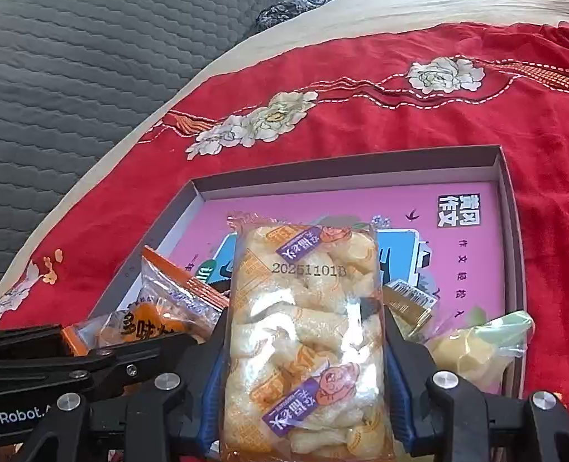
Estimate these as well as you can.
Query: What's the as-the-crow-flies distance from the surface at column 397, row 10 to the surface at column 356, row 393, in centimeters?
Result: 83.4 cm
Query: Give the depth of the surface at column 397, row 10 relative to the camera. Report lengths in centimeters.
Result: 65.2 cm
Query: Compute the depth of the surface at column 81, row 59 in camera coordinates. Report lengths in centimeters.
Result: 67.5 cm
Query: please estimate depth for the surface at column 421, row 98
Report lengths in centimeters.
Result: 32.3 cm
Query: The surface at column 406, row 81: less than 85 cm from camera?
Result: Yes
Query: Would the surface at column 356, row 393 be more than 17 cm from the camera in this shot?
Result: No
